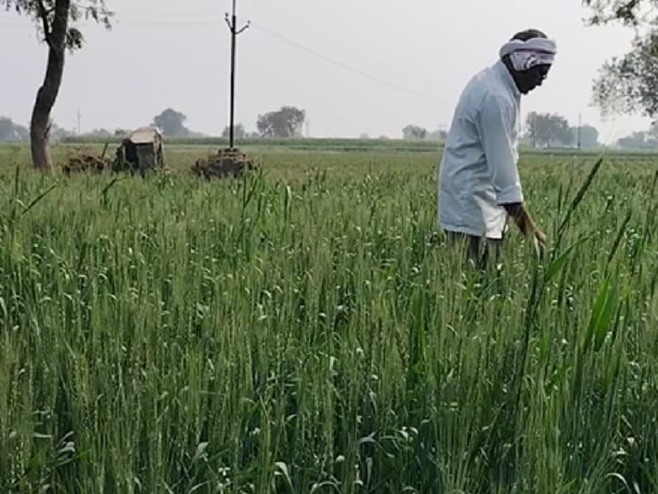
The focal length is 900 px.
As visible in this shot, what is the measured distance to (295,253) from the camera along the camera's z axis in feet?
14.3

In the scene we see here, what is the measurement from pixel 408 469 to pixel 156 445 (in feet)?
2.16

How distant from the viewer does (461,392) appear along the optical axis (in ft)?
7.32

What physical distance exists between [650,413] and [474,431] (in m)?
0.51

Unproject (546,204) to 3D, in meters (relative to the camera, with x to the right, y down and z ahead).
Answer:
(1.77, -0.35, 7.18)

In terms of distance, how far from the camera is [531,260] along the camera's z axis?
364 cm

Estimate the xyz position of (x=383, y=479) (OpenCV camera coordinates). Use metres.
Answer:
(0.14, 0.58, 2.21)

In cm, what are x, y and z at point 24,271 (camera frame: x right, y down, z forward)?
(-141, 12, 433)

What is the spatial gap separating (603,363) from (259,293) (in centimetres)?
148

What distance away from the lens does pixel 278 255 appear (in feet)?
14.1

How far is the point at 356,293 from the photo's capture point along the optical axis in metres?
3.38

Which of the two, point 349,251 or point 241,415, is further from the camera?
point 349,251

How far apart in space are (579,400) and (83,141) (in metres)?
51.0

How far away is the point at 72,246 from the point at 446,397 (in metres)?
3.10

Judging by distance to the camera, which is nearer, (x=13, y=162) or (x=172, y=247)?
(x=172, y=247)

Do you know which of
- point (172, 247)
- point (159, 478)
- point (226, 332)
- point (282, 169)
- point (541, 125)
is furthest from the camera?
point (282, 169)

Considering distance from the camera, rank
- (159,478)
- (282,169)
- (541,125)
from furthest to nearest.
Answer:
(282,169), (541,125), (159,478)

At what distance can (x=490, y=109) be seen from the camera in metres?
4.49

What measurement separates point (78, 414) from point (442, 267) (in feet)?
5.79

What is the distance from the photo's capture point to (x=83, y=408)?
2.21m

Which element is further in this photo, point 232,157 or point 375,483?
point 232,157

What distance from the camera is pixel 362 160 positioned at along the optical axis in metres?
36.0

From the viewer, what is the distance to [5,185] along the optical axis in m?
8.95
